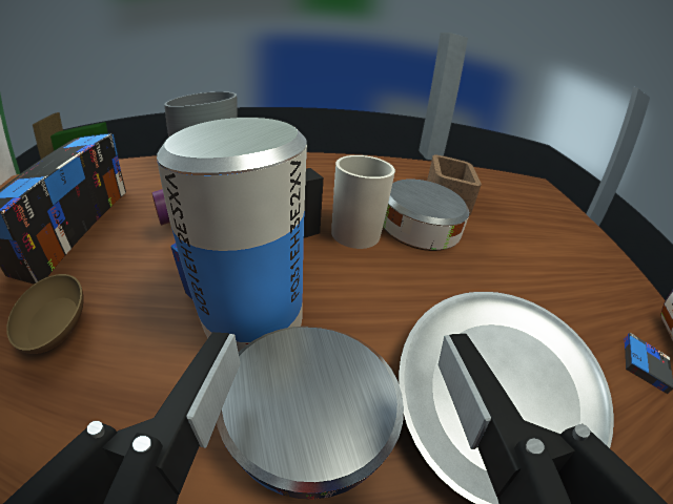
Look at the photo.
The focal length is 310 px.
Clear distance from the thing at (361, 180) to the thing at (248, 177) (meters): 0.073
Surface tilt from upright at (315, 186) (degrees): 0
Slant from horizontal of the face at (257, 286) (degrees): 90
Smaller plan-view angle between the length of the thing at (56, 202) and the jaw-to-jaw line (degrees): 89
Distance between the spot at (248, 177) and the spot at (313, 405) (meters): 0.095
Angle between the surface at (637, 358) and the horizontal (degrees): 2
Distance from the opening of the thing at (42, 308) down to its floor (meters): 0.015
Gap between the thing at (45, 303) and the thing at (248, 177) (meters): 0.094
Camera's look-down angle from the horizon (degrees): 38
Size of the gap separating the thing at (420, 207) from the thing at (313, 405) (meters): 0.134
